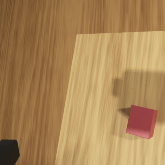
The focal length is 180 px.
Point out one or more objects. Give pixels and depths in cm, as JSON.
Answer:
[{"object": "block", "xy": [141, 121], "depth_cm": 26.3}]

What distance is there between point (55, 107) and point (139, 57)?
20.8 cm

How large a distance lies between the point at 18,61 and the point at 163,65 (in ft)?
1.171

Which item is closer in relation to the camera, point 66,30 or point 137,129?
point 137,129

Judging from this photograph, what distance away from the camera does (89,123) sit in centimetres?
35.3

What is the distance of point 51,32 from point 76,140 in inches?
10.20

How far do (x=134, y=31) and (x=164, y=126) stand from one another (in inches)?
7.20

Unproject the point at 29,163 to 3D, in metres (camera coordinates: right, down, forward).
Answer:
(-0.118, 0.180, 0.411)

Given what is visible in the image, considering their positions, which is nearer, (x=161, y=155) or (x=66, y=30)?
(x=161, y=155)

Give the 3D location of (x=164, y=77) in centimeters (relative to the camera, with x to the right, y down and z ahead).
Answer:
(14.0, -0.8, 30.0)

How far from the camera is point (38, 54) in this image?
1.487 feet

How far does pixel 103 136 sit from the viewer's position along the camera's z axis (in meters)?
0.335

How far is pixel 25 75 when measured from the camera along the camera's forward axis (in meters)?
0.464

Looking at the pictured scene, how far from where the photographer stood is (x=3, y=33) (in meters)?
0.535

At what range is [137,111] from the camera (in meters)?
0.268

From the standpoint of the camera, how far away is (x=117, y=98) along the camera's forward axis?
33.4 cm

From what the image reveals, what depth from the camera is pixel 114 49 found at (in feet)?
1.162
